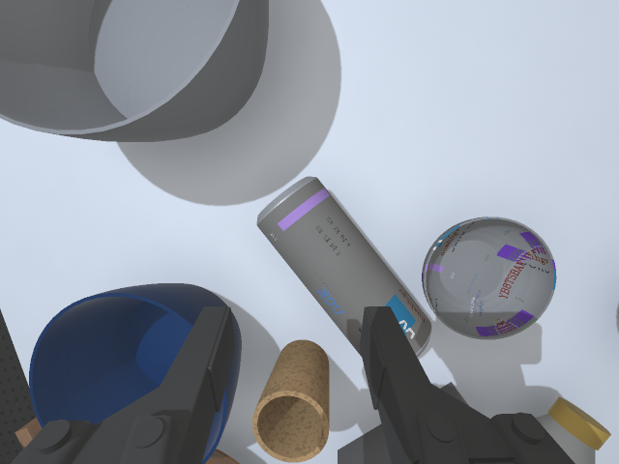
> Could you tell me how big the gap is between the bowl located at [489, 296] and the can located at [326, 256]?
around 5mm
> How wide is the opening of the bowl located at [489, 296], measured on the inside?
around 81mm
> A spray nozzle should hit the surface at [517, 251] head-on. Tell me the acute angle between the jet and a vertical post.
around 44°
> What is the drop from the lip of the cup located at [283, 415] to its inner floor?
around 61mm
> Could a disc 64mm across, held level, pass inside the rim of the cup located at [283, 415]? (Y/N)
N
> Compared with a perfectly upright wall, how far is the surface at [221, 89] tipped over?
around 7°
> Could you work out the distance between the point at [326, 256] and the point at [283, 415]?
around 122mm
